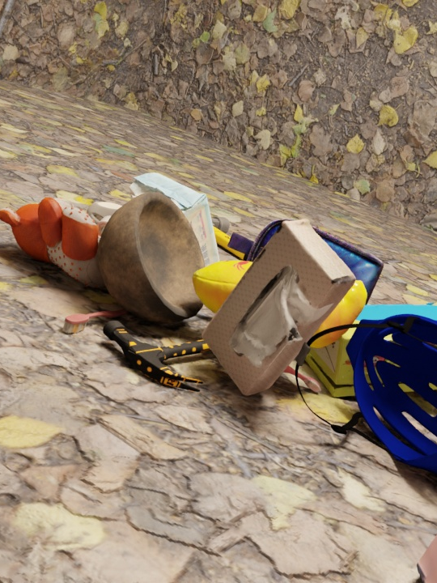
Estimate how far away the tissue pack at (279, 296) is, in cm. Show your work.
Edge pixels: (326, 242), (228, 374)
Physical size: about 17.0 cm
Size in pixels = sqrt((326 - 228)^2 + (374 - 242)^2) = 164 px
Focal length: about 740 px
Distance = focal length * physical size / size in pixels = 740 * 17.0 / 164 = 76.7 cm
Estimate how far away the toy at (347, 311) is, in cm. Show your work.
Edge pixels: (192, 278), (364, 307)
Physical size: about 20.6 cm
Size in pixels = sqrt((364 - 192)^2 + (307 - 278)^2) = 174 px
Distance = focal length * physical size / size in pixels = 740 * 20.6 / 174 = 87.6 cm
